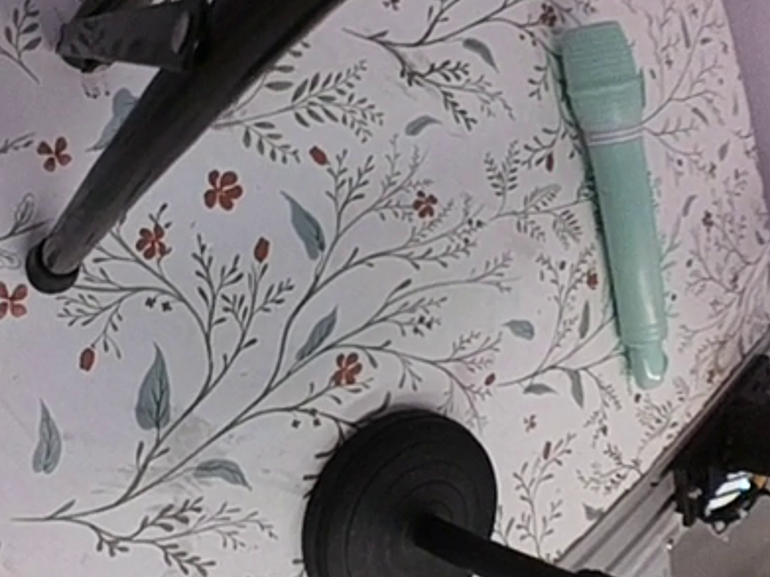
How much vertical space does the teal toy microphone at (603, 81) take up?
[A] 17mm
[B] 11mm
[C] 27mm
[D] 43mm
D
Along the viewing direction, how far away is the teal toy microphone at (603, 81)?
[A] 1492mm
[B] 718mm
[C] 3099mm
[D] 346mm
D
